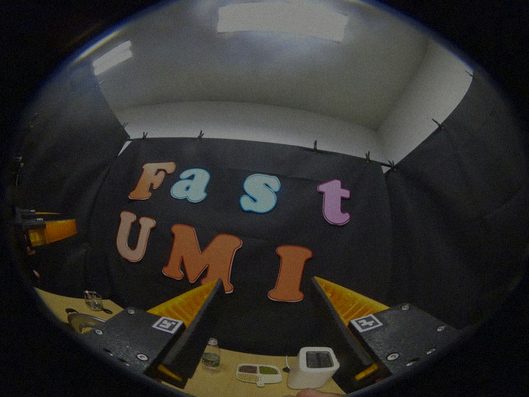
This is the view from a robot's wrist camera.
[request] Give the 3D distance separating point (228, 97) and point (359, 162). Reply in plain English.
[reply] The distance is about 229.7 centimetres.
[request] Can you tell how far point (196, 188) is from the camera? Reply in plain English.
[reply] It's about 92.0 centimetres away.
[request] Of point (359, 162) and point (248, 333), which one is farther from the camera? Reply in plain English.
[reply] Point (359, 162).
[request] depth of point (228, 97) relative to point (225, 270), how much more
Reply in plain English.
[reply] Around 154.5 centimetres deeper.
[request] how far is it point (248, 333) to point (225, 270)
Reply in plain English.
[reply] roughly 37.6 centimetres
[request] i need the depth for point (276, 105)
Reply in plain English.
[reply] Roughly 239.8 centimetres from the viewpoint.
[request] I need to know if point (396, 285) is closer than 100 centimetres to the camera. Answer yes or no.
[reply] yes
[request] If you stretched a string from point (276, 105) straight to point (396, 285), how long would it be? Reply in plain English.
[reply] Roughly 285.4 centimetres.
